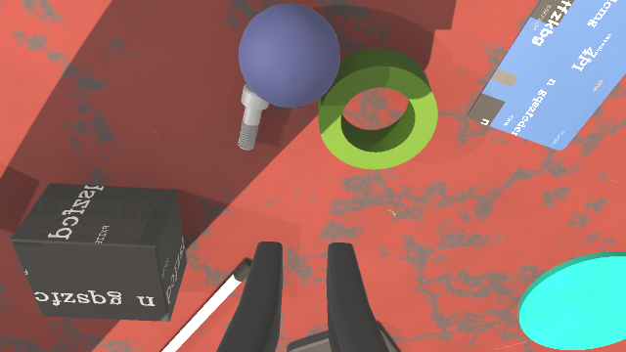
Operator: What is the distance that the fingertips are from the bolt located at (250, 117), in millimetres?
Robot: 130 millimetres
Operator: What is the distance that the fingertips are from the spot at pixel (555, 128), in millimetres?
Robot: 181 millimetres
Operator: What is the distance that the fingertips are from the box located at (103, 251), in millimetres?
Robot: 157 millimetres
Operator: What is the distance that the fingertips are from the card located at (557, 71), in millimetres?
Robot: 171 millimetres
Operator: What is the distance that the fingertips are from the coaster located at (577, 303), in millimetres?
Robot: 268 millimetres
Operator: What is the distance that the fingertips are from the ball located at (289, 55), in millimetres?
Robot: 95 millimetres
